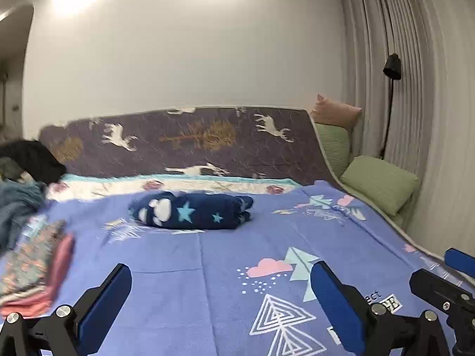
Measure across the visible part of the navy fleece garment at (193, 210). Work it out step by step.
Physical span: about 39.2 cm
Endpoints: (128, 208), (249, 213)
Apparent span = sqrt((249 - 128)^2 + (213 - 208)^2) = 121 px
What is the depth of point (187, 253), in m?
0.436
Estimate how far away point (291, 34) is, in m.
1.212
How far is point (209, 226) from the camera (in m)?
0.554
